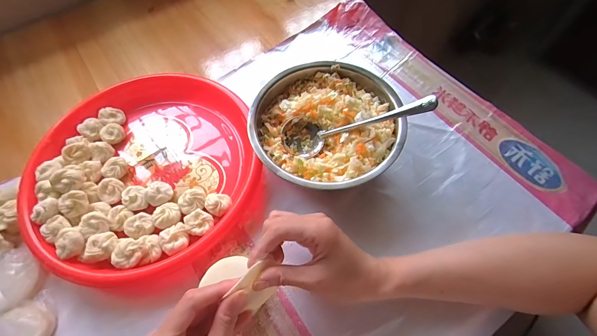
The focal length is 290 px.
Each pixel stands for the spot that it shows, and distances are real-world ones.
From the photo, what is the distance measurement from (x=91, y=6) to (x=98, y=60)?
0.628ft

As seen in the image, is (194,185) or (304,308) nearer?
(304,308)

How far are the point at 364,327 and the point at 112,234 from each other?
11.86 inches

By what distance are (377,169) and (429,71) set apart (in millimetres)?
262

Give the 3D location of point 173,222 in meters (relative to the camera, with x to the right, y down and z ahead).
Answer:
(-0.151, 0.066, 0.349)

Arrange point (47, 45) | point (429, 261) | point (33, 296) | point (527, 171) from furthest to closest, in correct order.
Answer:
point (47, 45) → point (527, 171) → point (33, 296) → point (429, 261)

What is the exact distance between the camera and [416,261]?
291mm

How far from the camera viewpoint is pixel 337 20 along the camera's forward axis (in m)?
0.54

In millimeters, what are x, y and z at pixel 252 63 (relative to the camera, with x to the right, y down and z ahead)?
(-80, -182, 501)

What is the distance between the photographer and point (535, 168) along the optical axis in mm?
385

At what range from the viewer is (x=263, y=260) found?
258 millimetres

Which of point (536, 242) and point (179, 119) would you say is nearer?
point (536, 242)

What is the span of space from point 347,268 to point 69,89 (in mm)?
540

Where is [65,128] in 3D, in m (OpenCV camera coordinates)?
(-0.333, -0.056, 0.413)

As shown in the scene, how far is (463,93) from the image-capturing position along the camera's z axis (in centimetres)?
45.4

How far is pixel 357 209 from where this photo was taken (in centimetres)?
37.4

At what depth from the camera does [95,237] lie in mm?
323

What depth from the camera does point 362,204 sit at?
1.222 feet

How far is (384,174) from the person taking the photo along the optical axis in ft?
1.26

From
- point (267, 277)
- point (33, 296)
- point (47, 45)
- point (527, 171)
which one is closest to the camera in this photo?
point (267, 277)

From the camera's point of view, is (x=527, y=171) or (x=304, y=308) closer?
(x=304, y=308)

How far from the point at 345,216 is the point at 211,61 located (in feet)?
1.17

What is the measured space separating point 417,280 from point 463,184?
0.545 ft
